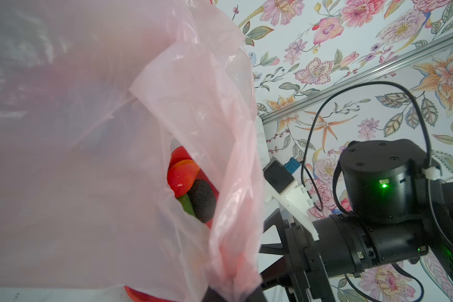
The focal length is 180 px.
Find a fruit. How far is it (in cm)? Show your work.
Position in the image: (182, 173)
Edges: (177, 162), (190, 188)
Size in the image = √((190 - 177)² + (188 - 162)²) = 29 px
Real size ≈ 4.4 cm
Distance = focal length × real size / size in the image = 180 × 4.4 / 29 = 27.3 cm
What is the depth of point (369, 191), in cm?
17.2
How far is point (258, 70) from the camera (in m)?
0.73
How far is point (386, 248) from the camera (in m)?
0.18
